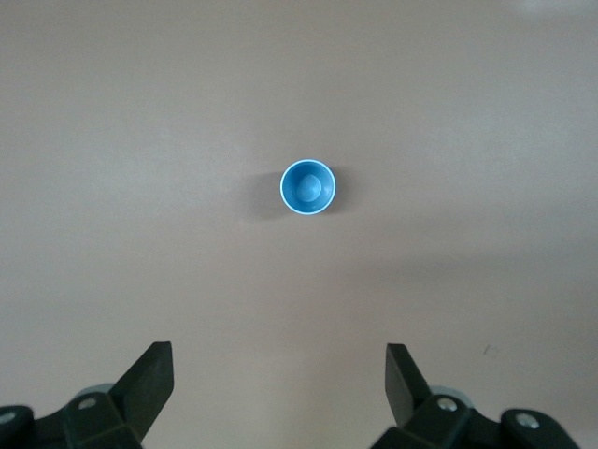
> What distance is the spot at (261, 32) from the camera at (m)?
0.589
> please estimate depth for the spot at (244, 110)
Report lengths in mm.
601
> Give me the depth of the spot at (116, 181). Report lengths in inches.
24.0
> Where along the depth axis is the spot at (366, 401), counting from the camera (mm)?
654
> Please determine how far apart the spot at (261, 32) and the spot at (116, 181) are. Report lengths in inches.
13.7
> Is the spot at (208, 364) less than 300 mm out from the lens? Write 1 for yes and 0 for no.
0
